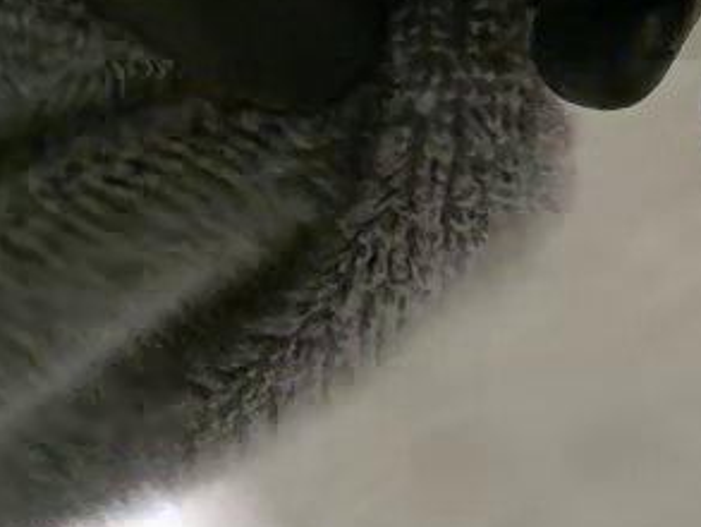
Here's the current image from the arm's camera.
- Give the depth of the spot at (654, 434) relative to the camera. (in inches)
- 23.6 inches
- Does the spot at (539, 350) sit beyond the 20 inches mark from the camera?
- Yes
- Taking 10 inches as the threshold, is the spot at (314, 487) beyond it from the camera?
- Yes
